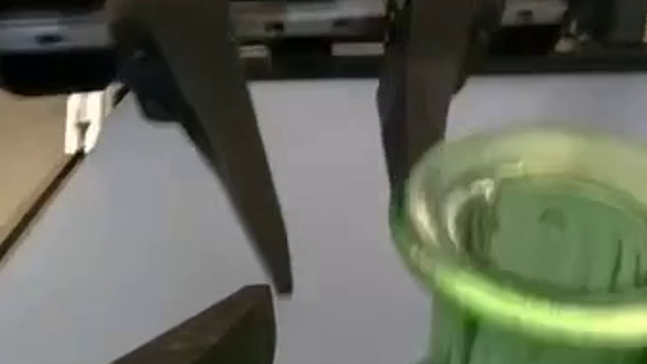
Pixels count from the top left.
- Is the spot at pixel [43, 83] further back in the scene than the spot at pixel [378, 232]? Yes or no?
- no
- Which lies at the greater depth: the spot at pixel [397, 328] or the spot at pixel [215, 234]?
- The spot at pixel [215, 234] is further.
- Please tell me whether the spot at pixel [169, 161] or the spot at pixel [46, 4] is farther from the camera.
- The spot at pixel [169, 161] is deeper.
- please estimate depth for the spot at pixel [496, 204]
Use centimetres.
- Its depth is about 9.0 cm.
